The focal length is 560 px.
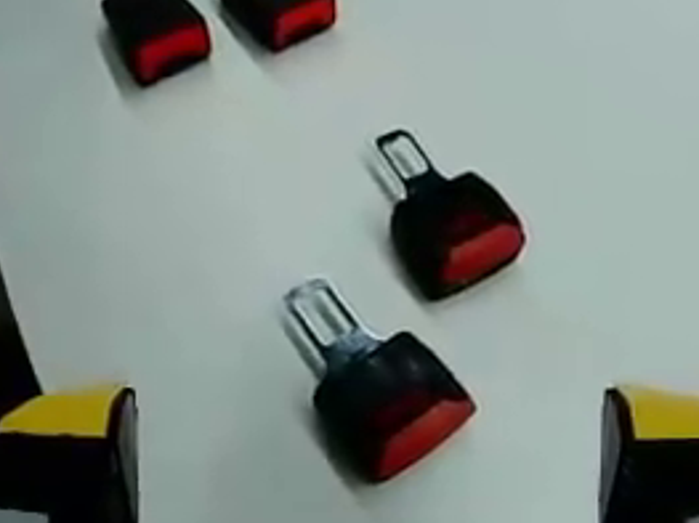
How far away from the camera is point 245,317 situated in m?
0.245

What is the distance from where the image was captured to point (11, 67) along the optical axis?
30.2cm

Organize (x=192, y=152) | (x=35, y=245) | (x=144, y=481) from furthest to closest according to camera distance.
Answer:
(x=192, y=152)
(x=35, y=245)
(x=144, y=481)

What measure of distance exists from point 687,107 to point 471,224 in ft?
0.766

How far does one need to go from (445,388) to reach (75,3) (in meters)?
0.346

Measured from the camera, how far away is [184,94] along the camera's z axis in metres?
0.304

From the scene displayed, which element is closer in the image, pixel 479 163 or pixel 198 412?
pixel 198 412

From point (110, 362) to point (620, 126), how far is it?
12.69 inches

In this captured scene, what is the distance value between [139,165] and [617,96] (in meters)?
0.306

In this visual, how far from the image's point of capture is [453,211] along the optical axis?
250 millimetres

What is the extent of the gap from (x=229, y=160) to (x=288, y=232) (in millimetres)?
53

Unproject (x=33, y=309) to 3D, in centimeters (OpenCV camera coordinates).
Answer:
(-14.5, 2.7, 23.3)

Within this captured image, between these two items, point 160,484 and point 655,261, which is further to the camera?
point 655,261

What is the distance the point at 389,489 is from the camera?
0.707 ft

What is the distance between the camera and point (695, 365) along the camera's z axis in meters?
0.250

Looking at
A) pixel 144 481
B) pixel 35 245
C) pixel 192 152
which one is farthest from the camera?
pixel 192 152

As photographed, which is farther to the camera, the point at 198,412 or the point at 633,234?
the point at 633,234

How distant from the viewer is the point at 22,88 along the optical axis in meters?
0.294

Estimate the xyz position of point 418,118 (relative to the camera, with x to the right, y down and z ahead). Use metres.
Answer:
(0.040, -0.081, 0.312)

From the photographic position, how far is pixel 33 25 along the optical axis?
1.054ft

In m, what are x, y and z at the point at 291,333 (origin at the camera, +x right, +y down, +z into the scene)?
(-0.025, 0.032, 0.244)

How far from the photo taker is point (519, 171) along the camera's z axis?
0.985 ft

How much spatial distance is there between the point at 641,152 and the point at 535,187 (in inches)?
3.51
